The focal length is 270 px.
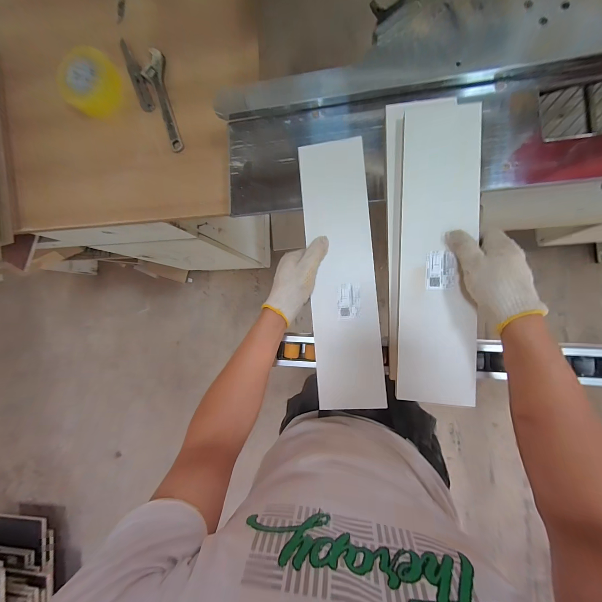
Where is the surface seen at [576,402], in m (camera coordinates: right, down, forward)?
(0.306, 0.113, 0.300)

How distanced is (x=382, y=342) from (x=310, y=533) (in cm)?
29.0

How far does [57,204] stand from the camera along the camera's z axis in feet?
2.667

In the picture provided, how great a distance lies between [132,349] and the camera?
5.909 ft

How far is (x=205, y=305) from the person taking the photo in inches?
65.03

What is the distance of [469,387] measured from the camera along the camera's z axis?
390 mm

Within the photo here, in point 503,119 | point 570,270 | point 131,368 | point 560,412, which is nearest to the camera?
point 560,412

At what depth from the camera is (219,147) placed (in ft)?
1.964

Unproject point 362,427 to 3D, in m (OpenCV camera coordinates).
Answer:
(0.106, 0.216, 0.461)

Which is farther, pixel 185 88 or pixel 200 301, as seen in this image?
pixel 200 301

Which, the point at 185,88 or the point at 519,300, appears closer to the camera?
the point at 519,300

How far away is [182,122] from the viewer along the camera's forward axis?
611mm

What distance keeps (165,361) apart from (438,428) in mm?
1635

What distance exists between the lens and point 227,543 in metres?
0.215

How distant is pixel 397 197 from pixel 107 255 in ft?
4.192

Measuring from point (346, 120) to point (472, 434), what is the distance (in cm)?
145.4

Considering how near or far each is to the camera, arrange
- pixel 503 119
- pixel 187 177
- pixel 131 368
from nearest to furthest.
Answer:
pixel 503 119 → pixel 187 177 → pixel 131 368

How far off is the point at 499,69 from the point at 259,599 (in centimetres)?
71.7

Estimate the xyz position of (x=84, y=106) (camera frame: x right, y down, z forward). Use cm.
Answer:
(-50.2, -45.3, 62.6)

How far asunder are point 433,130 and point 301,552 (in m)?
0.545

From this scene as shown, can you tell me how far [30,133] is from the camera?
0.734 meters

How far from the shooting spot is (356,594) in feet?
0.593

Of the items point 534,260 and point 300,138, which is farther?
point 534,260
